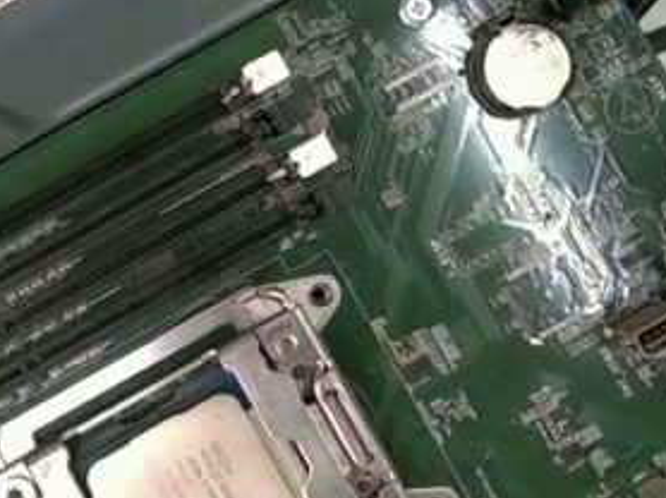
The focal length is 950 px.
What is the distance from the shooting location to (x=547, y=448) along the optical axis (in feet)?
0.76

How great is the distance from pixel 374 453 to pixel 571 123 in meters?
0.09

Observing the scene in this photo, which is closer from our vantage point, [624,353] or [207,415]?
[207,415]

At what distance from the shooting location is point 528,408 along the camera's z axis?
0.756 feet

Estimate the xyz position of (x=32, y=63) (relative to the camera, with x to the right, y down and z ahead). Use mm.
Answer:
(-49, -30, 148)

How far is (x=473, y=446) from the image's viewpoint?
0.751 ft

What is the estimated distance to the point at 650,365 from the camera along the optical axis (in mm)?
234

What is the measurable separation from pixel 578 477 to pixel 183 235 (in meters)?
0.11

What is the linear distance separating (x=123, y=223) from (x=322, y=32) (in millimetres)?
64

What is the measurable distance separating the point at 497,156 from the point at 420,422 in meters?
0.06

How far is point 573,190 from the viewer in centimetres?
23.0

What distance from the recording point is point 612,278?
232 mm

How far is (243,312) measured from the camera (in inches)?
8.55

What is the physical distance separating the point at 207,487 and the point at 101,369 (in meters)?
0.04

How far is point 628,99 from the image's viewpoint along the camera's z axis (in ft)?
0.76

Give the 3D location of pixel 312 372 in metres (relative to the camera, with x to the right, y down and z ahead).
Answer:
(-0.005, 0.027, 0.217)

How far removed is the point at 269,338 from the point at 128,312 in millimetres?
33

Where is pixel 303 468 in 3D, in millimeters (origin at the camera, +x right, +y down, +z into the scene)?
(-7, 48, 216)

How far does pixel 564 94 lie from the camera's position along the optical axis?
0.23 meters
